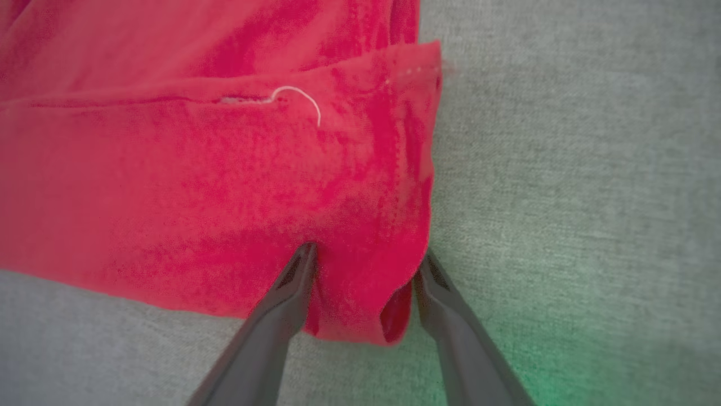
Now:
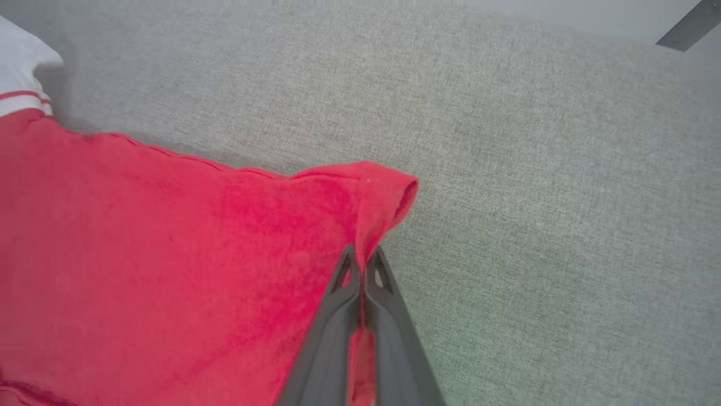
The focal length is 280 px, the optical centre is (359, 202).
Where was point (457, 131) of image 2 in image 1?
out of view
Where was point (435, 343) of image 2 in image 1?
[538, 51]
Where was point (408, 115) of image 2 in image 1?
out of view
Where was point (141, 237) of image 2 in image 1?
[138, 35]
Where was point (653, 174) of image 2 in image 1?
out of view
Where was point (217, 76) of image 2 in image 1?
out of view
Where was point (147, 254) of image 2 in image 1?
[145, 48]
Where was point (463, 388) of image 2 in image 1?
[596, 97]
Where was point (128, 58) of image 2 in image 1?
out of view
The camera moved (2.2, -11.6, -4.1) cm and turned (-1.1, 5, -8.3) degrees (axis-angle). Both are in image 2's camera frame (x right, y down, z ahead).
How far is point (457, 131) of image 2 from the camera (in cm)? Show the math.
In image 1: out of view, so can't triangulate
Depth by eye ≈ 16.5 cm
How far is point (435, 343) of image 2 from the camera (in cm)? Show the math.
In image 1: (538, 51)
Lens distortion: small
Corrected for the turn = (538, 51) rotated by (1.1, -5, 8.3) degrees = (526, 77)
Disparity in y = 77 - 343 = -266 px
Pixels from centre = 77 - 202 = -125 px
Depth = (focal length · move down - pixels from centre · move ahead) / disparity = (280 · (-11.6) - (-125) · (-4.1)) / (-266) = (-3248 - 512.5) / (-266) = -3760.5 / (-266) = 14.1 cm
